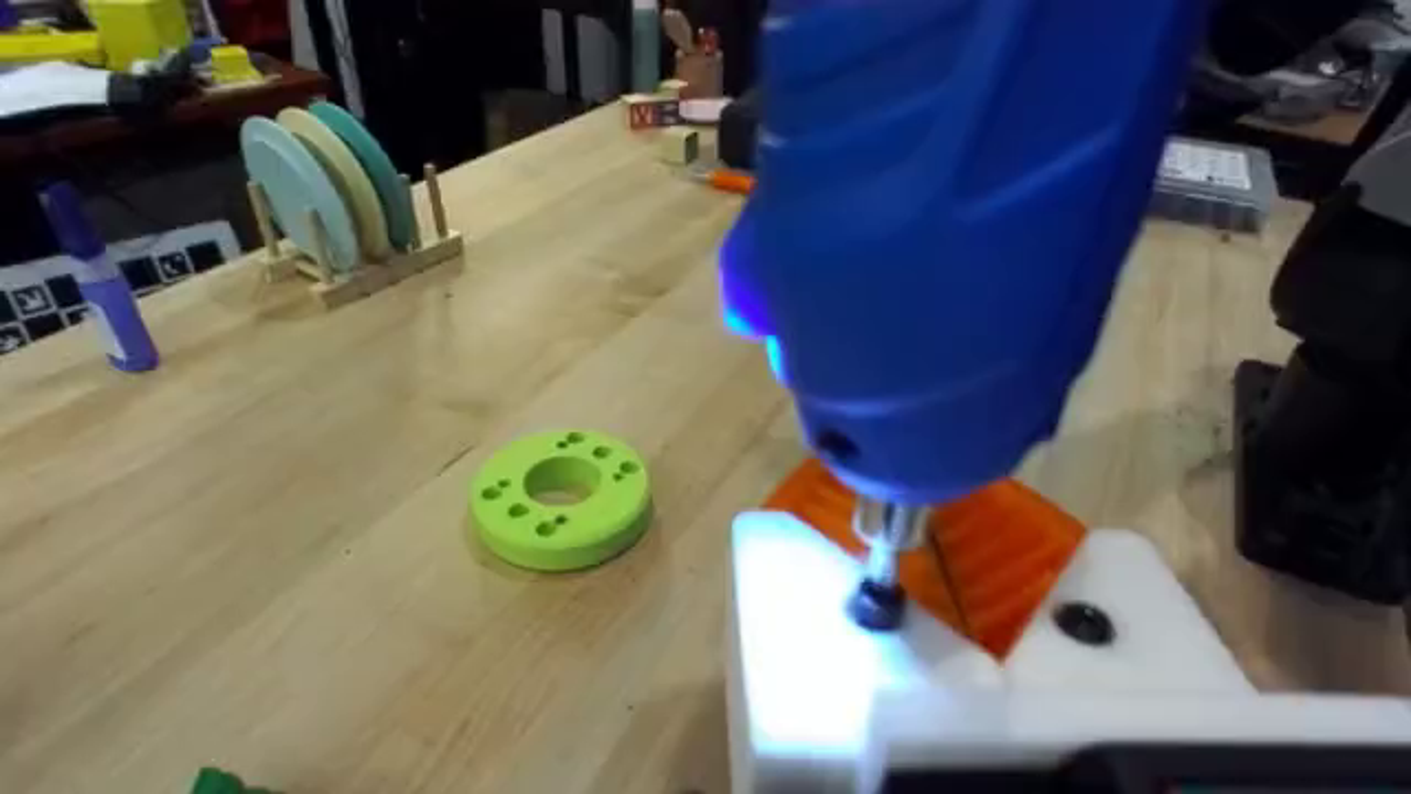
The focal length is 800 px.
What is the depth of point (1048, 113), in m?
0.095
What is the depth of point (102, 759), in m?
0.297
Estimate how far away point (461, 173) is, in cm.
80.1
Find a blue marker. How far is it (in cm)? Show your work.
Position in the image: (115, 316)
Endpoints: (50, 185), (142, 369)
Apparent span = √((142 − 50)² + (369 − 185)²) = 206 px
Real span ≈ 11.4 cm
Distance = focal length × real span / apparent span = 800 × 11.4 / 206 = 44.3 cm
